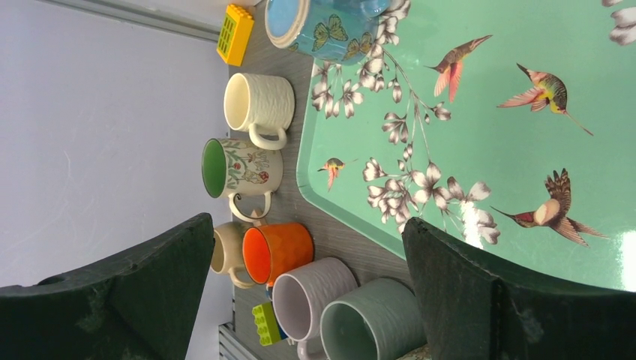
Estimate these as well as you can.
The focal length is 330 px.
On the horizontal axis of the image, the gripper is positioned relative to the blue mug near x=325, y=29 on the left.
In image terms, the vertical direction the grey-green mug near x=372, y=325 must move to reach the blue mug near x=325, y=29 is up.
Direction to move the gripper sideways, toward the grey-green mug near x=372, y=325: right.
